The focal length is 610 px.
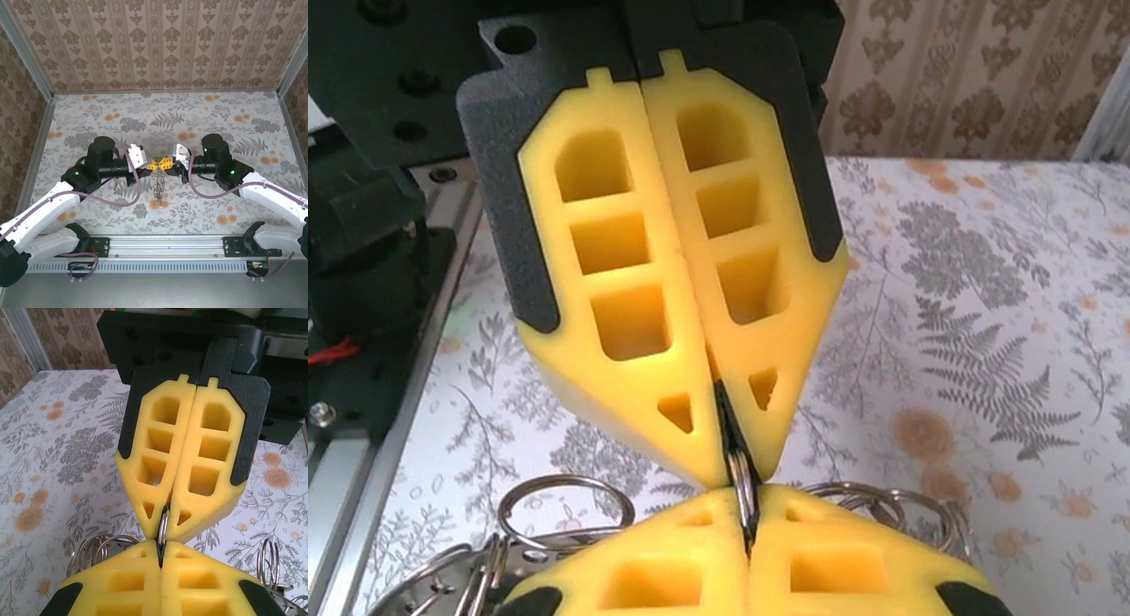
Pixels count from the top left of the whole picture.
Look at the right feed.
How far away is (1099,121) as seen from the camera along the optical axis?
72.8cm

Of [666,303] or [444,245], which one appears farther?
[444,245]

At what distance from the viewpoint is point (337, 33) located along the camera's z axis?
0.296 feet

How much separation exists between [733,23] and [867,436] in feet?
1.094

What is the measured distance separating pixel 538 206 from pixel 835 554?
0.199ft

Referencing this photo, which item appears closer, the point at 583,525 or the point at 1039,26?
the point at 583,525

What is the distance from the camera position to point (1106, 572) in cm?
33.2

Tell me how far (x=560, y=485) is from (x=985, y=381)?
11.70 inches

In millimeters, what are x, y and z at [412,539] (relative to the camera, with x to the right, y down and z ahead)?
(-161, 122, 325)

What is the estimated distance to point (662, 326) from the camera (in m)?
0.095

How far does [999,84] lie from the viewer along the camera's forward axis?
2.273 ft

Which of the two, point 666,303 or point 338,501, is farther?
point 338,501

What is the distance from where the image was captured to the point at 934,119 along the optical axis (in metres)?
0.718

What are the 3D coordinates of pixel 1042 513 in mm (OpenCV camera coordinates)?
(193, 123, 356)

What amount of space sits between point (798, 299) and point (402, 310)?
1.277 feet

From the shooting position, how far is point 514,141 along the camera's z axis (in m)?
0.087

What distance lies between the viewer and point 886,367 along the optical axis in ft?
1.417
